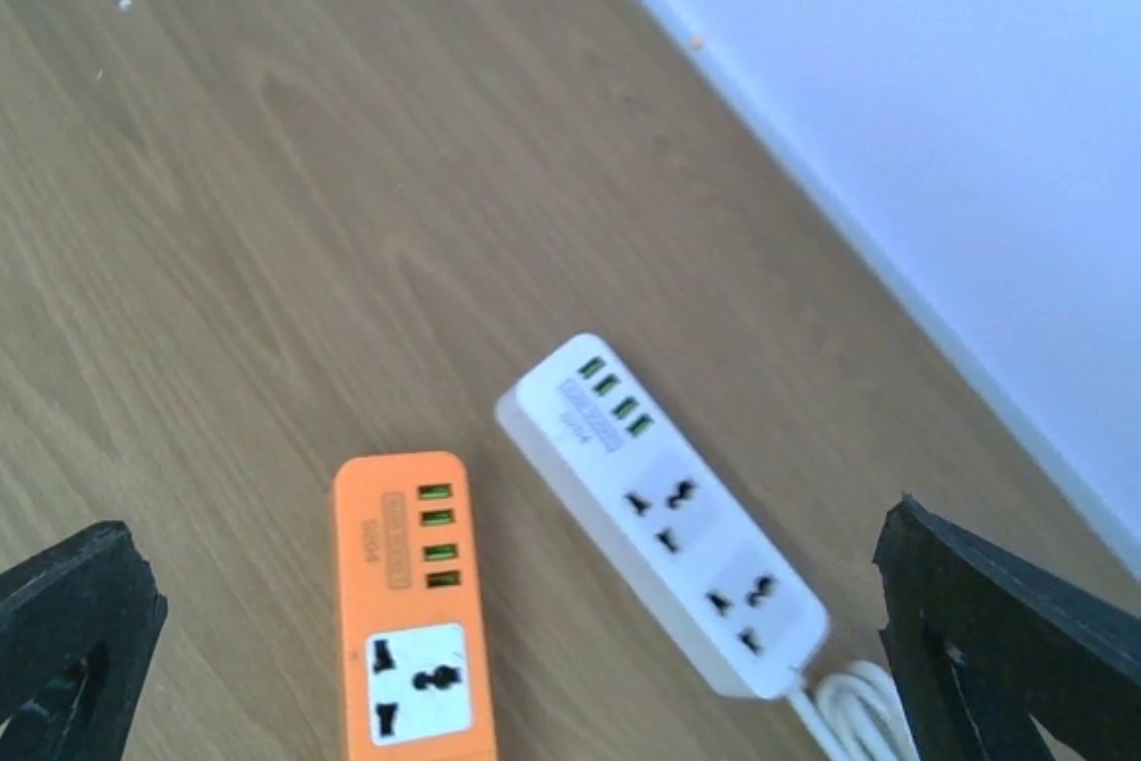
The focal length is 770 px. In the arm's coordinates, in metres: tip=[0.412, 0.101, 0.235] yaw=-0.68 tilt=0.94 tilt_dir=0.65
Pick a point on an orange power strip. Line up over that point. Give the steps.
Orange power strip: pixel (408, 639)
Spot straight below the gripper: (344, 626)
Error right in the picture ≈ 0.022 m
Error up in the picture ≈ -0.003 m
Picture right, in the arm's axes = (cos(yaw), sin(yaw)) = (cos(-0.68), sin(-0.68)) = (0.778, -0.629)
Picture up, in the arm's axes = (-sin(yaw), cos(yaw)) = (0.629, 0.778)
Move = error right × picture right + error up × picture up = 0.022 × (0.778, -0.629) + (-0.003) × (0.629, 0.778) = (0.015, -0.016) m
Target = tip + move = (0.412, 0.101) + (0.015, -0.016) = (0.427, 0.085) m
Distance to move = √(0.015² + (-0.016)²) = 0.022 m
Lined up already (within 0.02 m)? 0.022 ≥ 0.02, so no
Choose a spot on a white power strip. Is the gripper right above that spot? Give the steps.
White power strip: pixel (665, 511)
Spot straight below the gripper: (344, 626)
Error right in the picture ≈ 0.124 m
Error up in the picture ≈ 0.044 m
Picture right, in the arm's axes = (cos(yaw), sin(yaw)) = (cos(-0.68), sin(-0.68)) = (0.778, -0.629)
Picture up, in the arm's axes = (-sin(yaw), cos(yaw)) = (0.629, 0.778)
Move = error right × picture right + error up × picture up = 0.124 × (0.778, -0.629) + 0.044 × (0.629, 0.778) = (0.124, -0.044) m
Target = tip + move = (0.412, 0.101) + (0.124, -0.044) = (0.536, 0.057) m
Distance to move = √(0.124² + (-0.044)²) = 0.132 m
Lined up (within 0.02 m)? 0.132 ≥ 0.02, so no
